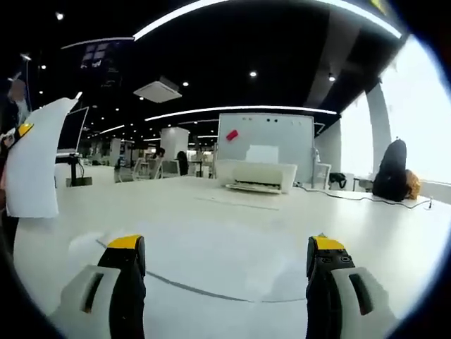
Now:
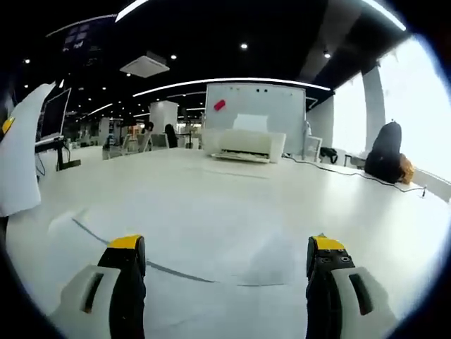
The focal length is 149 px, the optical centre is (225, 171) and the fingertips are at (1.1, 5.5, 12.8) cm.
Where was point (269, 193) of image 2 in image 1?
[280, 221]
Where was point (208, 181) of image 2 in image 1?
[222, 211]
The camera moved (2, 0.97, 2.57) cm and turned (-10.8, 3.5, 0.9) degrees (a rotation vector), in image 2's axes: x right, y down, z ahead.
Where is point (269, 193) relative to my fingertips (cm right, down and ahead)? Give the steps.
Match in image 1: (280, 221)
Lens distortion: small
With the camera's turn undone = (280, 221) rotated by (10.8, -3.5, -0.9) degrees = (268, 190)
Parallax in y = 190 - 193 = -3 px, too small to triangulate
Depth by eye ~ 30.2 cm
Right of the camera ~ 9.2 cm
Down from the camera ~ 4.6 cm
From the fingertips = (right, down, depth) - fingertips = (9.2, 4.6, 30.2) - (1.1, 5.5, 12.8) = (8.1, -0.9, 17.4) cm
Would closing now pinch that exact spot? no
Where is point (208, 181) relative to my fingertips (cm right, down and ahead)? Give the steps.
Match in image 1: (222, 211)
Lens distortion: small
With the camera's turn undone = (222, 211) rotated by (10.8, -3.5, -0.9) degrees = (213, 182)
Parallax in x = 213 - 208 = 5 px, too small to triangulate
Depth by eye ~ 36.0 cm
Right of the camera = (x - centre x) * depth / focal length = (208 - 225) * 36.0 / 149 = -4.1 cm
Down from the camera = (y - centre y) * depth / focal length = (181 - 171) * 36.0 / 149 = 2.4 cm
From the fingertips = (right, down, depth) - fingertips = (-4.1, 2.4, 36.0) - (1.1, 5.5, 12.8) = (-5.2, -3.1, 23.2) cm
Would closing now pinch that exact spot? no
